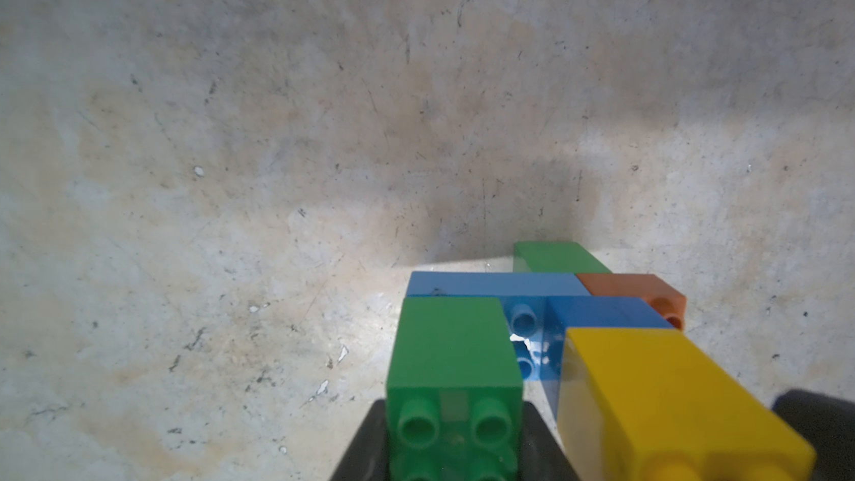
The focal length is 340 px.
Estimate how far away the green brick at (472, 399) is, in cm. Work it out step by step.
Actual size ≈ 2.7 cm
Edges: (386, 399), (521, 399)
Apparent size = 521 − 386 = 135 px
Distance = focal length × actual size / apparent size = 340 × 2.7 / 135 = 6.8 cm
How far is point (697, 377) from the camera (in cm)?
7.0
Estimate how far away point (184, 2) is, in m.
0.13
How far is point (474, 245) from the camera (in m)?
0.16
